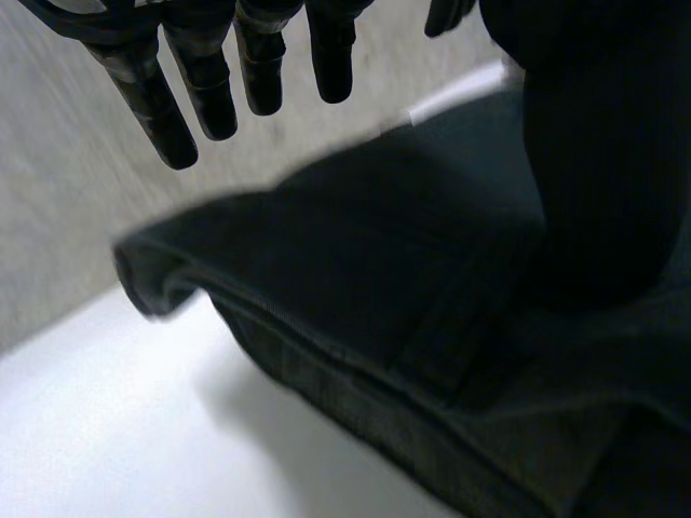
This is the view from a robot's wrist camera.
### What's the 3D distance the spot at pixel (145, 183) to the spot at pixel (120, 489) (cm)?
The 3D distance between the spot at pixel (145, 183) and the spot at pixel (120, 489) comes to 40.9 cm.

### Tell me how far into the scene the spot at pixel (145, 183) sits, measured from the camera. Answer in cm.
The distance between the camera and the spot at pixel (145, 183) comes out to 55.9 cm.

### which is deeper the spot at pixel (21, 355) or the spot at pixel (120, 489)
Depth comparison of the spot at pixel (21, 355) and the spot at pixel (120, 489): the farther is the spot at pixel (21, 355).

